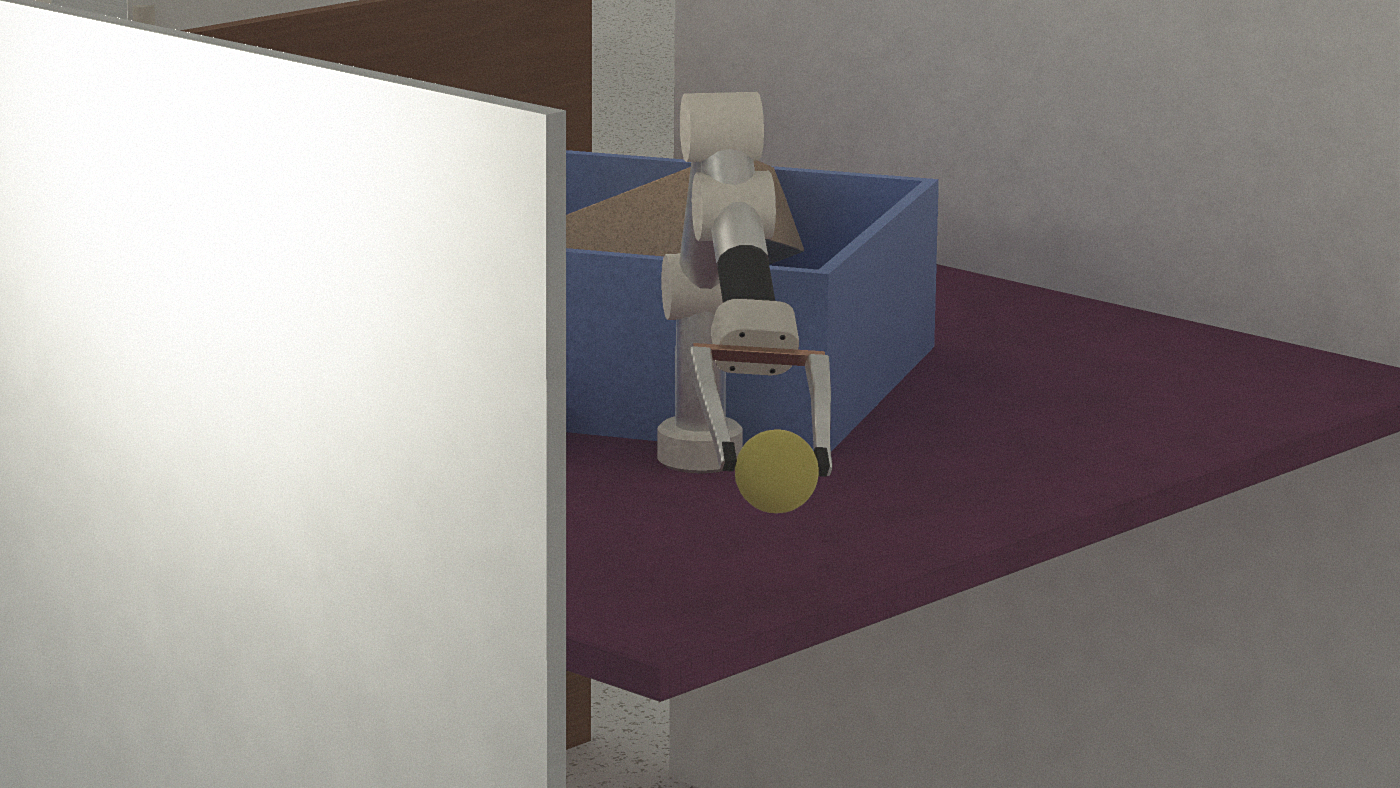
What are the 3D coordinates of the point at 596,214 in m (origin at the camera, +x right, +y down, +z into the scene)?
(-0.098, -0.170, 3.698)

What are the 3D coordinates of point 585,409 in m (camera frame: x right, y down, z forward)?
(-0.104, 0.014, 3.573)

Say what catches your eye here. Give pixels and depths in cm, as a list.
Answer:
- ball [776, 471]: 308.2 cm

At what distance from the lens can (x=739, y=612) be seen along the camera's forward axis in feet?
10.19

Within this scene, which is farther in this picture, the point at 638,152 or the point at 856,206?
the point at 638,152

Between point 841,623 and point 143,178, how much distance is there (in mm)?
658

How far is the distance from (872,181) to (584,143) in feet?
2.54

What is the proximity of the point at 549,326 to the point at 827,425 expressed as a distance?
0.41 metres

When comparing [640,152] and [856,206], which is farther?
[640,152]

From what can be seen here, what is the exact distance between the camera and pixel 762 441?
121.89 inches

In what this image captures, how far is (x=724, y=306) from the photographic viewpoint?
3.21 metres

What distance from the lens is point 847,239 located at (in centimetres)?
386.6

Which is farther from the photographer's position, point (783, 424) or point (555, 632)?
point (783, 424)

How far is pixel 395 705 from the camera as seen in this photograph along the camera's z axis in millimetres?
3003

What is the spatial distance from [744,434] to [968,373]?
13.46 inches

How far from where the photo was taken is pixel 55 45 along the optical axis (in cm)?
313.1

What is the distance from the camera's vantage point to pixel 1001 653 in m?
4.25

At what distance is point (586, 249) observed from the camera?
369.9 centimetres
